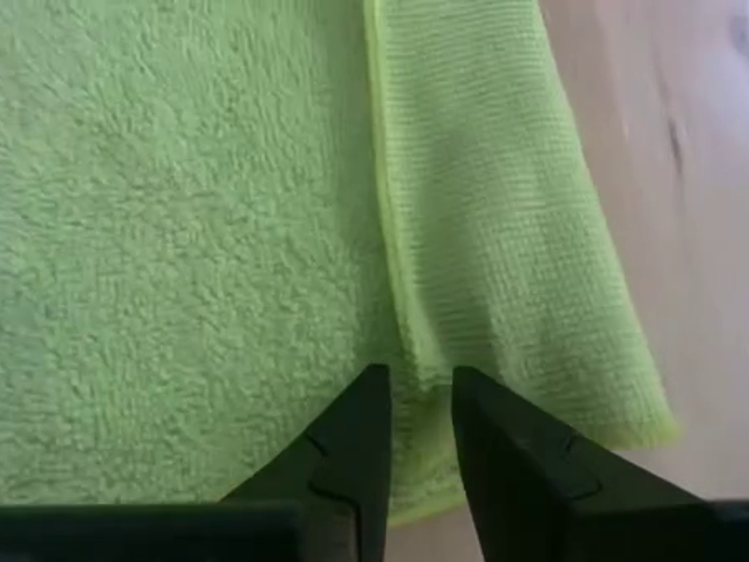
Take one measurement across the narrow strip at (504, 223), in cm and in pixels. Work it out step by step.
Actual size: about 4.9 cm
Edges: (387, 262), (595, 194)
Size in pixels = sqrt((595 - 387)^2 + (262 - 194)^2) = 219 px
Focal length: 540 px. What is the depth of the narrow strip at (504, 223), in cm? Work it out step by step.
Depth = focal length * actual size / size in pixels = 540 * 4.9 / 219 = 12.1 cm
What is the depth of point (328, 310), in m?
0.119
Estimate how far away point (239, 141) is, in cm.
12.7
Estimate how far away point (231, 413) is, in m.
0.114
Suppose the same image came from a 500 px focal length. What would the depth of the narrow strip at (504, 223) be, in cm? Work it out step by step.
Depth = focal length * actual size / size in pixels = 500 * 4.9 / 219 = 11.2 cm
